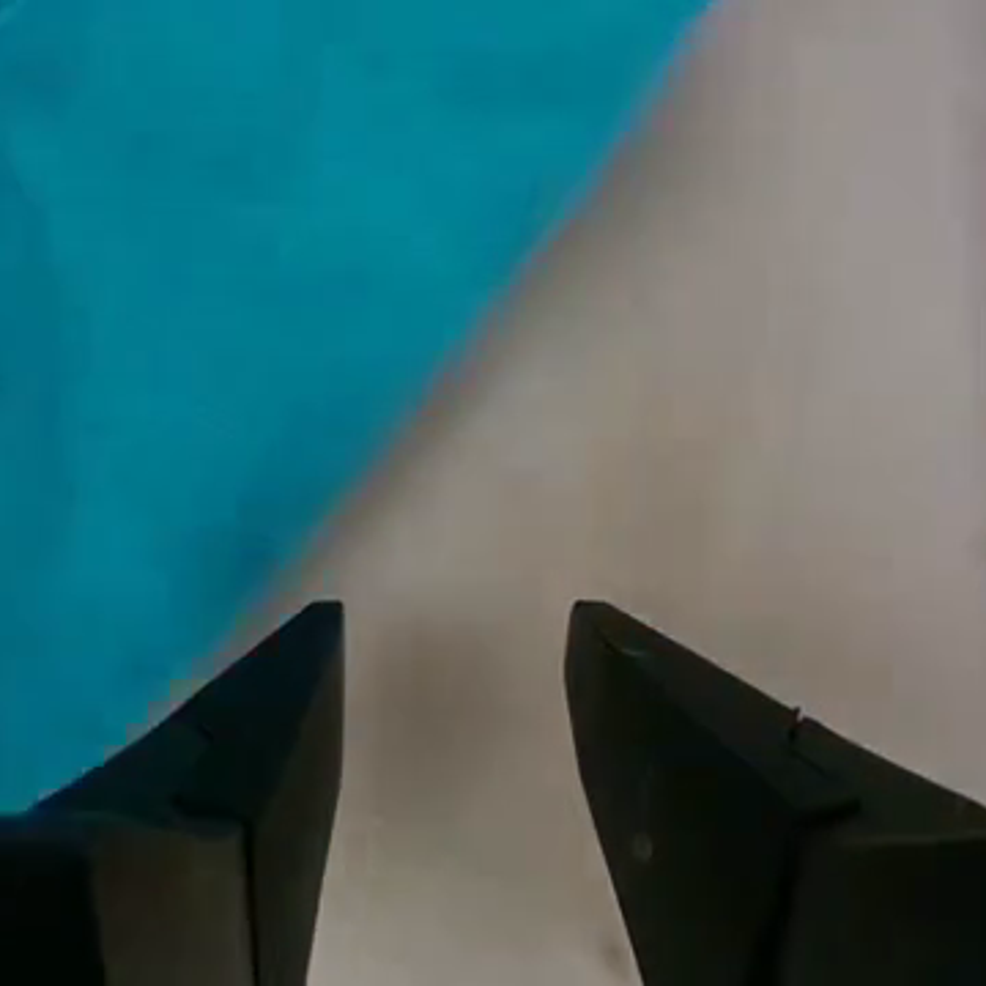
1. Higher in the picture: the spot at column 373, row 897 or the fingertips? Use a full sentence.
In the picture, the fingertips appear higher than the spot at column 373, row 897.
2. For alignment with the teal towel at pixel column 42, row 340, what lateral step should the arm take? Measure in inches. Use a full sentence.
The side offset from the fingertips to the teal towel works out to 2.3 in left.
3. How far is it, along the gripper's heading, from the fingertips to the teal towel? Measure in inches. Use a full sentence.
To be level with the teal towel, the gripper must still advance 1.2 in.
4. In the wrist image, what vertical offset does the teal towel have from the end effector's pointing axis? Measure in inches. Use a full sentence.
The up/down move of the end effector in its own frame that lines it up with the teal towel is 1.3 in up.
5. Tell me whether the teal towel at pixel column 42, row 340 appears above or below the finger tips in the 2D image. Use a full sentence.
In the 2D image, the teal towel at pixel column 42, row 340 is above the finger tips.
